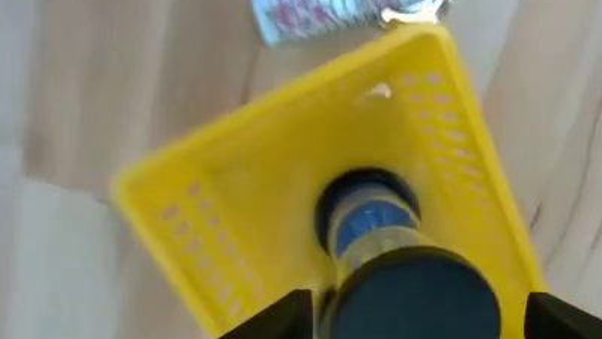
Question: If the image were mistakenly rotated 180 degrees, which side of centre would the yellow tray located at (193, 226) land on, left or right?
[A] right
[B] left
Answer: A

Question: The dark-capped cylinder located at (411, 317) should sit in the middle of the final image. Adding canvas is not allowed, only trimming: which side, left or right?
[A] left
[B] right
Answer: A

